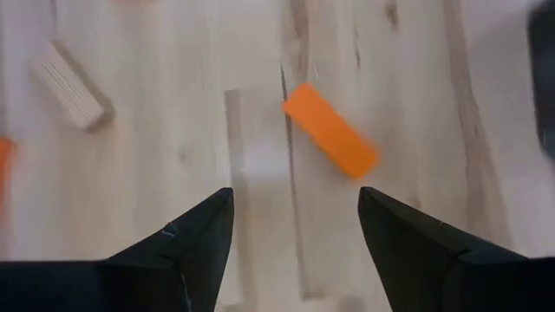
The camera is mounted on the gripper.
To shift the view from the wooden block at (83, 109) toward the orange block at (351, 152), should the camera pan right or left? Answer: right
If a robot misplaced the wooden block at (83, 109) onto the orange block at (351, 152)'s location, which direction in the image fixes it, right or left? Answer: left
